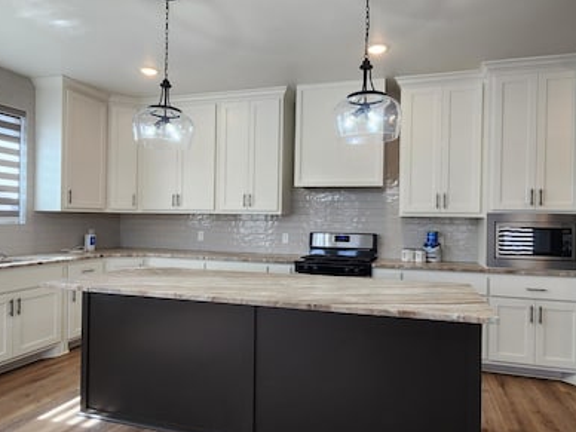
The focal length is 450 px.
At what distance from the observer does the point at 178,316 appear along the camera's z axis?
233cm

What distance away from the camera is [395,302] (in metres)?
1.89

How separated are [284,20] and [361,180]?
1.63 m

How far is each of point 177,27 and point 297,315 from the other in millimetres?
2060

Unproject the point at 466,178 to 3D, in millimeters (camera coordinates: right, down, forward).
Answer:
(1494, -309, 3717)

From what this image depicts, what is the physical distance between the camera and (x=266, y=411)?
2.19 metres

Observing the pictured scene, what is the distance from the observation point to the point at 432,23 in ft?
9.26

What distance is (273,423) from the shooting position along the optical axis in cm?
218

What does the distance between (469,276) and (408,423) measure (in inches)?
70.7

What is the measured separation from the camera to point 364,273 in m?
3.65

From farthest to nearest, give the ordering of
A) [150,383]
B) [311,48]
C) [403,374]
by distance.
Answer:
[311,48] > [150,383] > [403,374]

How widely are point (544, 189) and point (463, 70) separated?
3.77 ft

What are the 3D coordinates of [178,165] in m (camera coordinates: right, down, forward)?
(-1.12, -0.52, 4.65)

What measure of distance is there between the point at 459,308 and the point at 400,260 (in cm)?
229

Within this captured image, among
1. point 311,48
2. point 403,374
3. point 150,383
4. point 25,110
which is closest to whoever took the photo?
point 403,374

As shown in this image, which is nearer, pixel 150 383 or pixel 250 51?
pixel 150 383

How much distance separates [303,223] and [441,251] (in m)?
1.36

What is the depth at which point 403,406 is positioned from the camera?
77.3 inches

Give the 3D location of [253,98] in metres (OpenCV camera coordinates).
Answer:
(-0.33, -1.13, 4.36)

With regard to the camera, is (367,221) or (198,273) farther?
(367,221)

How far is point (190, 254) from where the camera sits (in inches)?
171

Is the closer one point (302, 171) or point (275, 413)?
point (275, 413)

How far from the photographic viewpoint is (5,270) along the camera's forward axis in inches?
129
